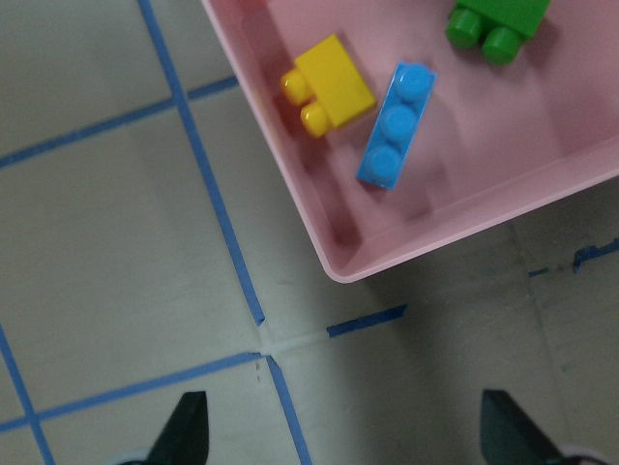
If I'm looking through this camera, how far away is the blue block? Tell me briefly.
I'd say 0.320 m.
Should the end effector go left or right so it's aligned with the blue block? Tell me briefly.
Right for the blue block.
